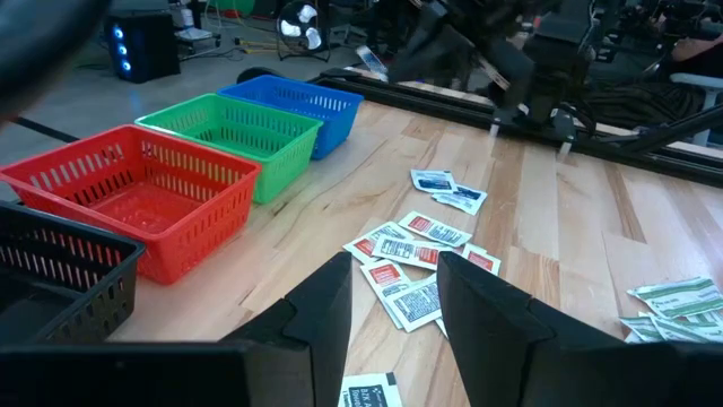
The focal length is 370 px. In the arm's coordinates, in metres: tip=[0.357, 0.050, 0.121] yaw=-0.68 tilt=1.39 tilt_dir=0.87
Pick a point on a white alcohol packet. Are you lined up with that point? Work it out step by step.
White alcohol packet: pixel (420, 224)
Spot straight below the gripper: below the picture
Error right in the picture ≈ 0.054 m
Error up in the picture ≈ 0.210 m
Picture right, in the arm's axes = (cos(yaw), sin(yaw)) = (cos(-0.68), sin(-0.68)) = (0.778, -0.629)
Picture up, in the arm's axes = (-sin(yaw), cos(yaw)) = (0.629, 0.778)
Move = error right · picture right + error up · picture up = 0.054 · (0.778, -0.629) + 0.210 · (0.629, 0.778) = (0.174, 0.129) m
Target = tip + move = (0.357, 0.050) + (0.174, 0.129) = (0.531, 0.179) m
Length of the move = √(0.174² + 0.129²) = 0.217 m
Lined up (within 0.02 m)? 0.217 ≥ 0.02, so no
